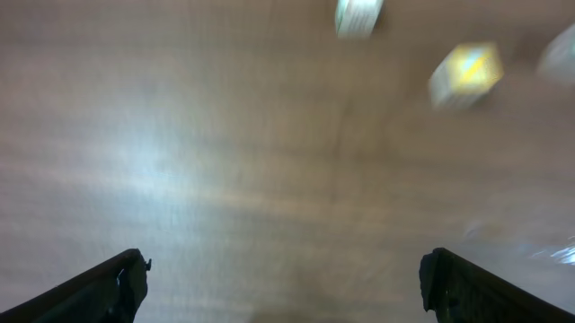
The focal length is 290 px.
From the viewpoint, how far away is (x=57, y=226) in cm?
21.6

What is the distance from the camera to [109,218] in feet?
0.71

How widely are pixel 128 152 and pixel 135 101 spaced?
44 mm

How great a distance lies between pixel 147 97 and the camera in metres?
0.24

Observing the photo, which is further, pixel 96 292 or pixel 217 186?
pixel 217 186

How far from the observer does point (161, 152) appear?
22.8 centimetres

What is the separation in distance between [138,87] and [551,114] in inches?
13.12

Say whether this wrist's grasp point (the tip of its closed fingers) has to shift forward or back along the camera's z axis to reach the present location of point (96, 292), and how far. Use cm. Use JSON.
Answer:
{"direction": "back", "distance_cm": 2.3}

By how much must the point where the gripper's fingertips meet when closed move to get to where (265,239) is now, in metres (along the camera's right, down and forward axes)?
(-0.016, 0.022, 0.115)

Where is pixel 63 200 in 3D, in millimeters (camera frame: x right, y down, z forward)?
(-173, 29, 221)

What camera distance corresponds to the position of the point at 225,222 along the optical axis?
214mm

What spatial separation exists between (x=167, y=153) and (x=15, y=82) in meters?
0.15

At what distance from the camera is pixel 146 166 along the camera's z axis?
0.23 metres

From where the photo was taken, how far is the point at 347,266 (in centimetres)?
20.5

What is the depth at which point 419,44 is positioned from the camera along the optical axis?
245 millimetres

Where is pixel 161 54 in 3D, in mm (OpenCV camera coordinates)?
(-110, -93, 249)

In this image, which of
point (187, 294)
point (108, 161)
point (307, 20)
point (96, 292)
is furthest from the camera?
point (307, 20)

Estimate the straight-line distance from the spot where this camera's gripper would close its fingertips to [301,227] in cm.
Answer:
11.8

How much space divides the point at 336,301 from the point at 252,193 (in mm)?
96

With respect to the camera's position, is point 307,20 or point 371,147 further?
point 307,20

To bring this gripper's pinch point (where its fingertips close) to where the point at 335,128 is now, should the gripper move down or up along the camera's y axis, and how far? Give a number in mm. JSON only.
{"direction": "up", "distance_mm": 60}

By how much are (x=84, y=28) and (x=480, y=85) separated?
0.33 meters

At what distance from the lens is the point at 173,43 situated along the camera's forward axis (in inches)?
9.90

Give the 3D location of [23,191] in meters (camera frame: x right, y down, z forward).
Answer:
(-0.205, 0.023, 0.224)

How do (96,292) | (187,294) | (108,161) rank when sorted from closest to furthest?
(96,292), (187,294), (108,161)

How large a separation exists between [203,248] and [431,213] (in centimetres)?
16.8

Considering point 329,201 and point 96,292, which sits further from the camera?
point 329,201
